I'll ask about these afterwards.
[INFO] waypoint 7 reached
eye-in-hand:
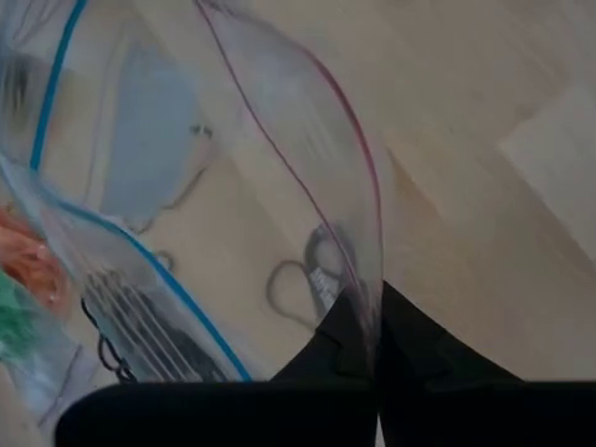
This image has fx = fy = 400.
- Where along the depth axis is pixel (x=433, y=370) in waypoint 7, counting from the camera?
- 2.3 inches
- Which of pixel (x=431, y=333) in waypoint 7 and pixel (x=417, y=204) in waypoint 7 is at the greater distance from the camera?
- Pixel (x=417, y=204) in waypoint 7
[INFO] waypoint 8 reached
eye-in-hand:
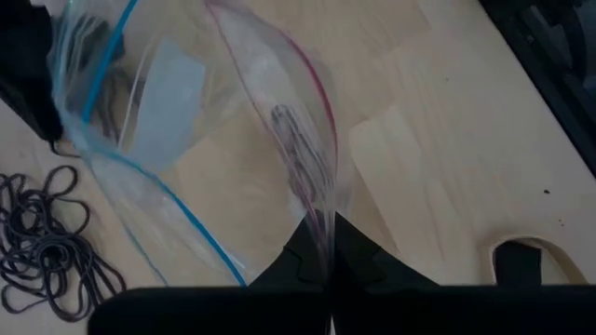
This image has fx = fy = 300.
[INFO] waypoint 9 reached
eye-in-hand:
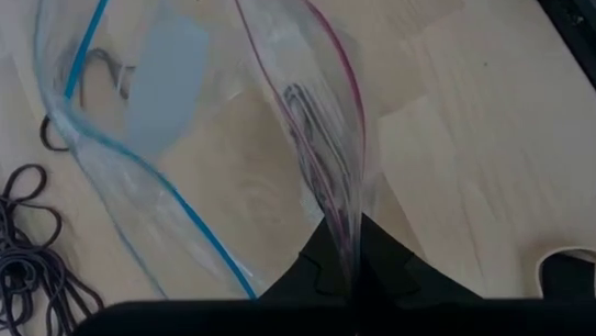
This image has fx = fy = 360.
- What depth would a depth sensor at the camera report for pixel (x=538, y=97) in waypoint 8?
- 7.2 inches
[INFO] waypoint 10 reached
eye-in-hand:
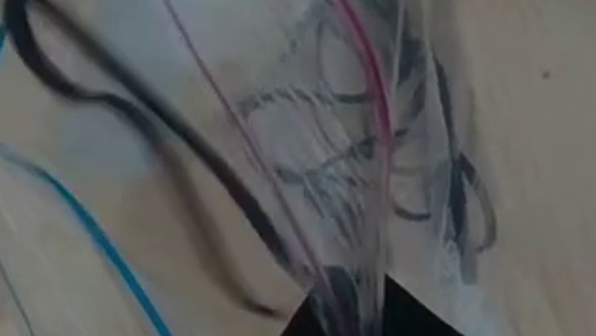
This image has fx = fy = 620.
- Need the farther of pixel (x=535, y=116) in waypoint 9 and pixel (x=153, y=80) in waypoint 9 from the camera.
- Pixel (x=153, y=80) in waypoint 9
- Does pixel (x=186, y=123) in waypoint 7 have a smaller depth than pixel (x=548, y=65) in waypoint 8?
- No
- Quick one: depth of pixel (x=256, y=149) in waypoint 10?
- 8.5 inches
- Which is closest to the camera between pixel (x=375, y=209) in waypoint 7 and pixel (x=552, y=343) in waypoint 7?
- Pixel (x=552, y=343) in waypoint 7
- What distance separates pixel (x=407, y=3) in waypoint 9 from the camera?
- 8.0 inches
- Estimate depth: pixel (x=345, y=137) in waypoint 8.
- 8.2 inches
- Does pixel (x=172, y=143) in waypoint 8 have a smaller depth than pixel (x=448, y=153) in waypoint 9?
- No
